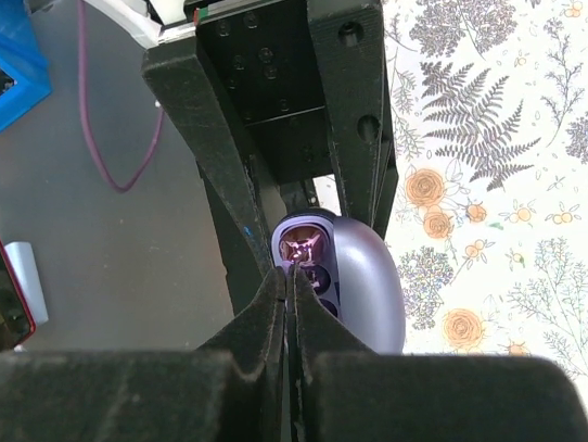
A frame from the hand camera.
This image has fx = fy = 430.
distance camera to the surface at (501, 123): 43.2 cm.
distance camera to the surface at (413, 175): 45.4 cm.
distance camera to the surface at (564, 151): 41.2 cm.
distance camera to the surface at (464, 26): 45.3 cm.
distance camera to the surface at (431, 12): 46.5 cm.
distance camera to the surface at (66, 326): 58.1 cm.
